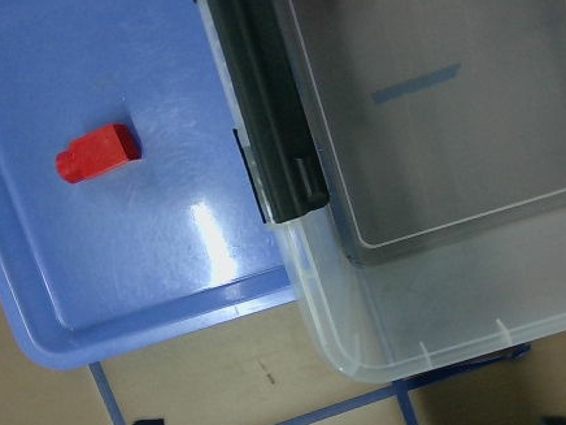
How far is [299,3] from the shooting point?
0.458 m

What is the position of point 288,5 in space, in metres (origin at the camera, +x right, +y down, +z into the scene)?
(0.005, -0.158, 0.457)

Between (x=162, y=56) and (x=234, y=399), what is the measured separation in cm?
29.1

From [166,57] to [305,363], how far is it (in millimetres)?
275

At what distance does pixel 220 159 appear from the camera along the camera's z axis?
48.6 cm

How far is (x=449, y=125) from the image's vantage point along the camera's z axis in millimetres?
469

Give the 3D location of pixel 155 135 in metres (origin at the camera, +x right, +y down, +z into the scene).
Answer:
(-0.102, -0.062, 0.486)

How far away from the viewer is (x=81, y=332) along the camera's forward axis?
51.1cm

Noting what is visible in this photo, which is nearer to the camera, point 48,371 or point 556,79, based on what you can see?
point 556,79

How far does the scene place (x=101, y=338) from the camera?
497mm

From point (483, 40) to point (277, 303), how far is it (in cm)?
26.1

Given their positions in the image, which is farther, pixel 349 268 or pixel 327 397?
pixel 327 397

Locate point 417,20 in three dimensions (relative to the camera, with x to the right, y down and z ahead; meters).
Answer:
(0.104, -0.148, 0.458)

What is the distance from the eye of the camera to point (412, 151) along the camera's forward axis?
0.473 meters

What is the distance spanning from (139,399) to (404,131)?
0.318 metres

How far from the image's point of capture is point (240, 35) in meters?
0.301

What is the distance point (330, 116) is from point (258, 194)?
6.50 inches

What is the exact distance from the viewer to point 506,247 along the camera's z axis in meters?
0.434

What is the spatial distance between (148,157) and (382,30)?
0.691 ft

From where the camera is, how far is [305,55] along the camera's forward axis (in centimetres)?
46.3
